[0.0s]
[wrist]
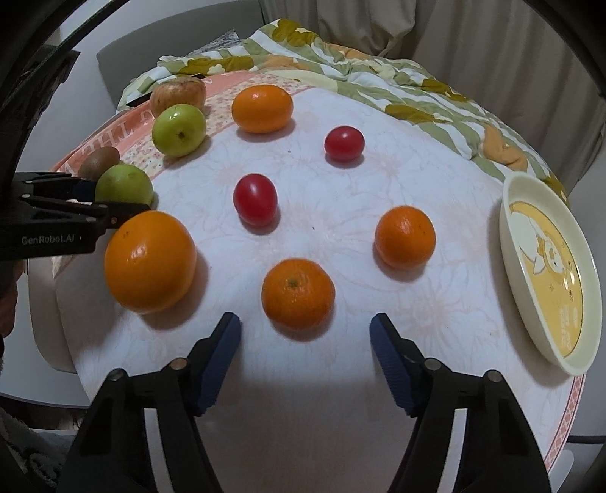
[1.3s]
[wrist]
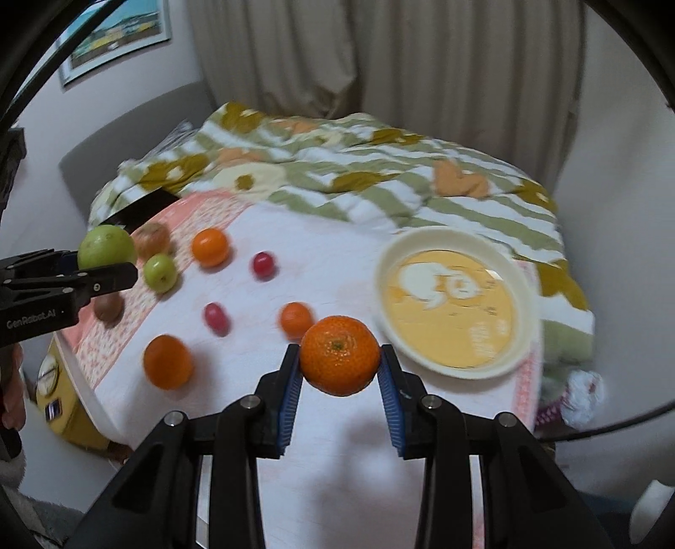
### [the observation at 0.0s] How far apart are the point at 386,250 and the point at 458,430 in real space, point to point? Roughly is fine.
0.12 m.

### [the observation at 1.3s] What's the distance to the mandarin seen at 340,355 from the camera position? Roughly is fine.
0.10 m.

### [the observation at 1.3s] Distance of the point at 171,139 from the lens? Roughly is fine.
1.07 m.

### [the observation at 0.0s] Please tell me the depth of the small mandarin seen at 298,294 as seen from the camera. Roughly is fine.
0.10 m.

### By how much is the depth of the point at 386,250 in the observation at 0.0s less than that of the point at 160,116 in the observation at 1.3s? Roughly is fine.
0.87 m.

